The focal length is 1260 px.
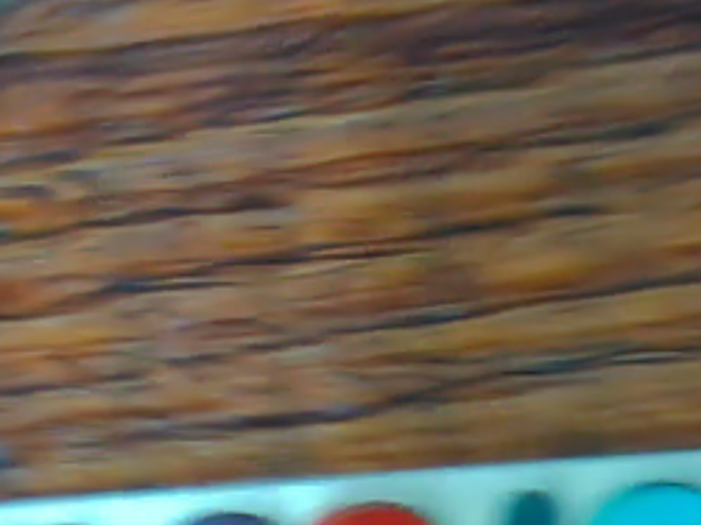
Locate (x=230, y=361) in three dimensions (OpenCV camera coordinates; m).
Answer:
(-0.031, 0.026, 0.323)

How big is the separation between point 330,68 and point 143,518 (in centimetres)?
12.4

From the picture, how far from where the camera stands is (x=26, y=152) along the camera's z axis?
315mm

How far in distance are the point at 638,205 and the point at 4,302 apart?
164mm

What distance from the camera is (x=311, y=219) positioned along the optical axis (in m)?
0.323

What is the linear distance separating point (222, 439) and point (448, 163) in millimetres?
92

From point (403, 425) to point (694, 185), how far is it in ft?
0.314

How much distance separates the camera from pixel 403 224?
0.326 m

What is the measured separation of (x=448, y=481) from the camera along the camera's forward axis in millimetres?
322

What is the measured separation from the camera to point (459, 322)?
0.328 m

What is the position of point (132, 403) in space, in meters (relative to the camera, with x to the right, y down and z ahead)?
(-0.056, 0.036, 0.320)

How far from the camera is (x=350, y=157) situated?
0.324 meters

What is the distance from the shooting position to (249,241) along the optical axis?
0.322 meters

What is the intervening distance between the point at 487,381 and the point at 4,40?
15.1cm

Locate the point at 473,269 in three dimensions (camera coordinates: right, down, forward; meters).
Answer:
(0.031, 0.002, 0.328)

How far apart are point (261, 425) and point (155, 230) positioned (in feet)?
0.189

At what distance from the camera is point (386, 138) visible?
1.065 feet

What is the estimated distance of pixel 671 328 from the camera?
33.4cm
